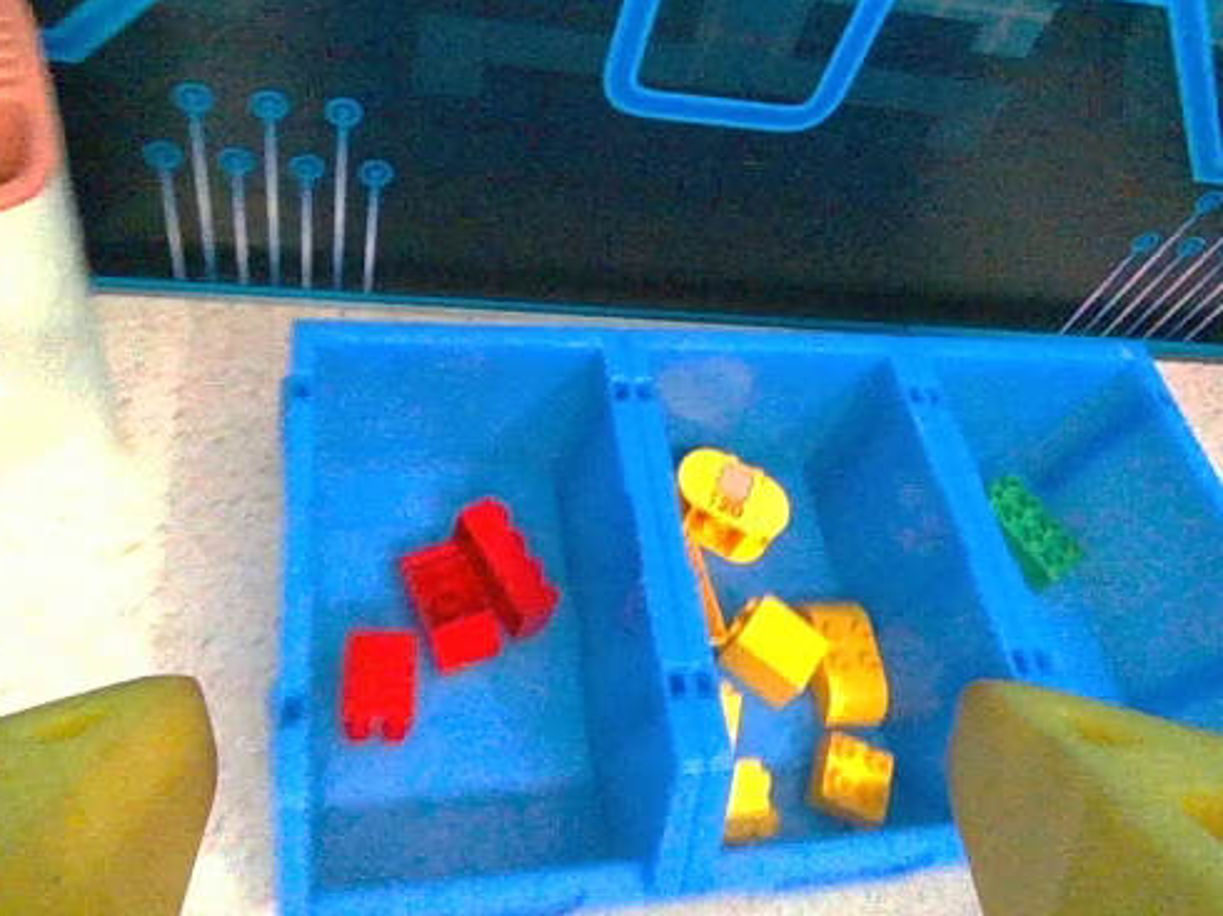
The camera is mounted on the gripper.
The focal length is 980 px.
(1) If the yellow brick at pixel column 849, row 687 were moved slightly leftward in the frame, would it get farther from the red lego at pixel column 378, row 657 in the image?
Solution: No.
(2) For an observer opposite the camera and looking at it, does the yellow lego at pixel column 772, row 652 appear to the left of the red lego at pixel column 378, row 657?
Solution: Yes.
